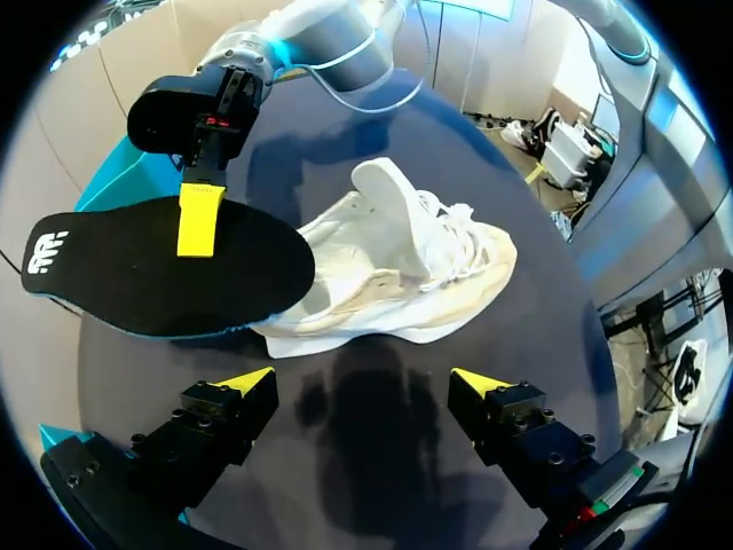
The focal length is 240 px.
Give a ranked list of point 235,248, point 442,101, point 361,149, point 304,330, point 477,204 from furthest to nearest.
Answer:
point 442,101, point 361,149, point 477,204, point 304,330, point 235,248

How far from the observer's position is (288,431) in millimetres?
198

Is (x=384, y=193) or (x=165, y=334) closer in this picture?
(x=165, y=334)

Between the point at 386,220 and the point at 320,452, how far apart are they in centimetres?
21.9

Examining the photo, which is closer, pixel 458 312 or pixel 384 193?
pixel 384 193

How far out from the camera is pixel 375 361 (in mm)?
231

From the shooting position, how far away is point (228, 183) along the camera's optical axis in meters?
0.358

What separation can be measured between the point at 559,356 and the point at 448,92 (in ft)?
7.668

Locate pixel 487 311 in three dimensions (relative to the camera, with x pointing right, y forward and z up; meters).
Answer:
(0.141, 0.251, -0.035)

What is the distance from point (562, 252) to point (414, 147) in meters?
0.317

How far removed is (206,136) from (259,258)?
92 mm

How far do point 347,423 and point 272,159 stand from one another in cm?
42.8

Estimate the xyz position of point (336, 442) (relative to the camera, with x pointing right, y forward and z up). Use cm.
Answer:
(-2.7, 19.4, -15.6)

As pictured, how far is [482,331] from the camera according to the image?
241 millimetres

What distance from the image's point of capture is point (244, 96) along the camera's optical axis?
109mm

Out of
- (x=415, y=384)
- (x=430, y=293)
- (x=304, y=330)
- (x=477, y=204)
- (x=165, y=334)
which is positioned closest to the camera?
(x=165, y=334)

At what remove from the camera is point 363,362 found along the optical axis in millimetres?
230

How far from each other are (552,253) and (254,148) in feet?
1.877

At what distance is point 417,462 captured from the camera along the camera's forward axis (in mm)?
183

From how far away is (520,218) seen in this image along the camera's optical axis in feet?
1.032

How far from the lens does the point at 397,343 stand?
23.9 cm

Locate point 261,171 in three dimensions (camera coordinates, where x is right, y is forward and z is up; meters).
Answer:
(-0.180, 0.367, 0.192)

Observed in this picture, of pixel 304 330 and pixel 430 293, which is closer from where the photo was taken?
pixel 304 330
